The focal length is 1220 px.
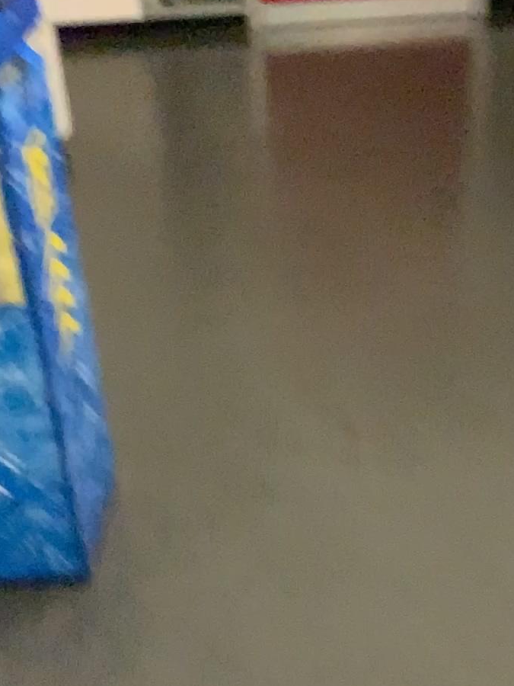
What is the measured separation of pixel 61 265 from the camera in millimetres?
1944

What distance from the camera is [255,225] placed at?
361 centimetres

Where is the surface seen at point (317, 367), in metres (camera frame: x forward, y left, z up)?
(2.81, -0.14, -0.06)

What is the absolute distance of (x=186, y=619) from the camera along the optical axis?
2.05 metres

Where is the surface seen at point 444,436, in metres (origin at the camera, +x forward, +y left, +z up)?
(2.51, -0.39, -0.19)

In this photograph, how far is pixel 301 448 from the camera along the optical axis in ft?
8.25

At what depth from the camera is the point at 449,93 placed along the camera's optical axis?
15.4 feet

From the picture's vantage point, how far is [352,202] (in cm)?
371

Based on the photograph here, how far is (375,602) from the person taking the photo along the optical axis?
2050mm

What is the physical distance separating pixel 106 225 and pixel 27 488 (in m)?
1.73

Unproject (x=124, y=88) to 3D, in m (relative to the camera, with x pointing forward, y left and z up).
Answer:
(4.91, 0.52, 1.00)

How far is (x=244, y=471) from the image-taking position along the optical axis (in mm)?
2455

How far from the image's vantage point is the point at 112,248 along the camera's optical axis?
11.6 feet
